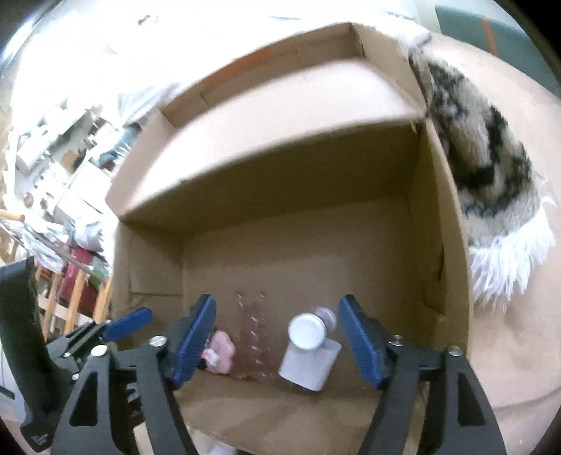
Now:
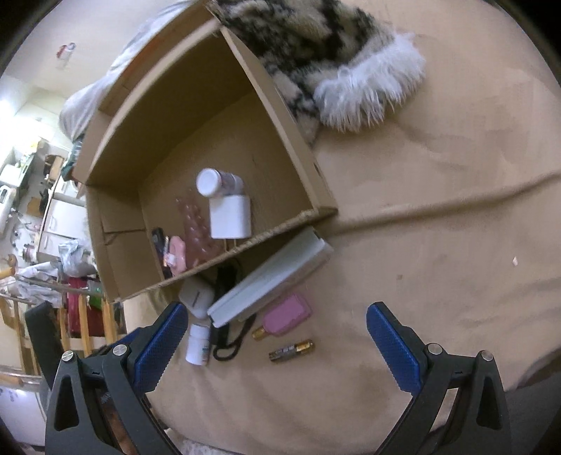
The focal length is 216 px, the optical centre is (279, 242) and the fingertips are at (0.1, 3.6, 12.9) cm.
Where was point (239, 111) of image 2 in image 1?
[362, 218]
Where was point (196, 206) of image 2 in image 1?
[264, 319]
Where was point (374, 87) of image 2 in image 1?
[515, 276]
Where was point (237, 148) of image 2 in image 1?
[339, 270]
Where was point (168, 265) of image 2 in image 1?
[205, 360]
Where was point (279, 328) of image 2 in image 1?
out of view
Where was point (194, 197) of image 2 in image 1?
[264, 306]
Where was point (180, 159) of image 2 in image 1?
[254, 242]
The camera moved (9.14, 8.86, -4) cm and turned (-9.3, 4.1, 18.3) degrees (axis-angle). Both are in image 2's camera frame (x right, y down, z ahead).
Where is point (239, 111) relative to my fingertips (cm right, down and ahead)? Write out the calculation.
In image 1: (362, 218)
Lens distortion: too large to triangulate
Estimated depth: about 21.7 cm
Right of the camera: about -4.7 cm
Down from the camera: about -15.4 cm
From the fingertips = (right, down, depth) - fingertips = (-4.7, -15.4, 21.7) - (0.1, 3.6, 12.9) = (-4.8, -19.0, 8.8) cm
Between the fingers? no
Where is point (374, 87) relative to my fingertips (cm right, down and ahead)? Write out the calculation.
In image 1: (515, 276)
Lens distortion: too large to triangulate
Estimated depth: about 13.6 cm
Right of the camera: about 8.2 cm
Down from the camera: about -13.3 cm
From the fingertips = (right, down, depth) - fingertips = (8.2, -13.3, 13.6) - (0.1, 3.6, 12.9) = (8.1, -16.9, 0.7) cm
Between the fingers? no
